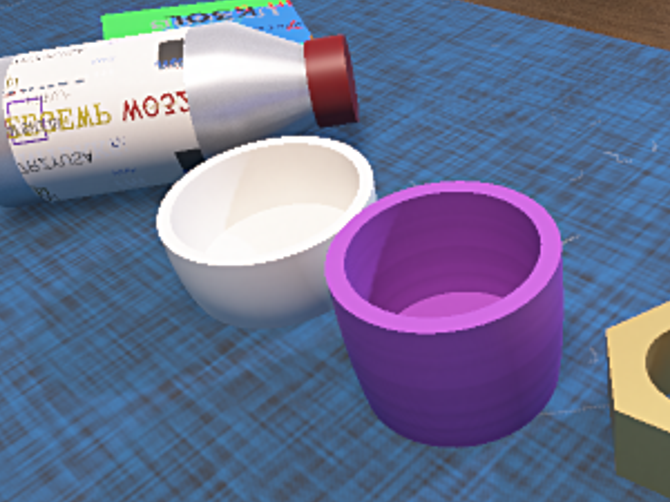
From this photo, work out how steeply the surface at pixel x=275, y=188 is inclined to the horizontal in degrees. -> 82
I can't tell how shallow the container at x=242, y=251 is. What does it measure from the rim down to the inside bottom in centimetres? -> 2.2
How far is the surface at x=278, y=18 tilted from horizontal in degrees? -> 8
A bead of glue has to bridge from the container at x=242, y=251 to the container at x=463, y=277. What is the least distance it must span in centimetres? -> 1.3
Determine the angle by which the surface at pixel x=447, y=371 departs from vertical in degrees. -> 1
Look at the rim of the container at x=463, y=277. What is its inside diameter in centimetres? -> 4.4
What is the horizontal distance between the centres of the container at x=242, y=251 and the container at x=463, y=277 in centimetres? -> 6.9
